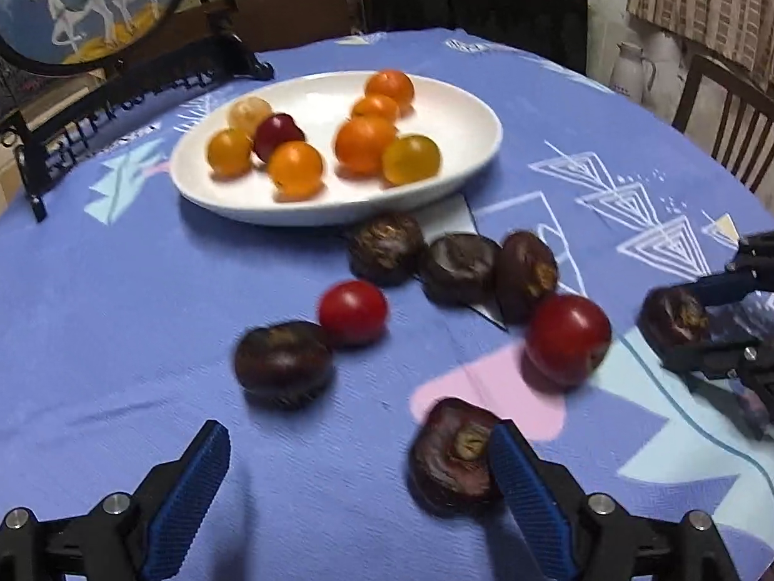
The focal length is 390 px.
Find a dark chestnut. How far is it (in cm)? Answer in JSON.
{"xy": [282, 364], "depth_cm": 13.9}
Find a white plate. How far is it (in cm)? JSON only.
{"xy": [466, 130], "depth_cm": 27.5}
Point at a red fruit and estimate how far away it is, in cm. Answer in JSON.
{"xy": [570, 330], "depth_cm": 13.5}
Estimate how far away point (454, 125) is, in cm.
28.7
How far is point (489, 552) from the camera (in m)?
0.114
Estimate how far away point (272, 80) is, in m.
0.468
